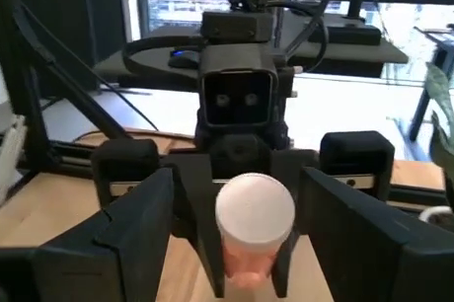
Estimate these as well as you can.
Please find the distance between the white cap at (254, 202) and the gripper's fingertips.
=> 0.9 centimeters.
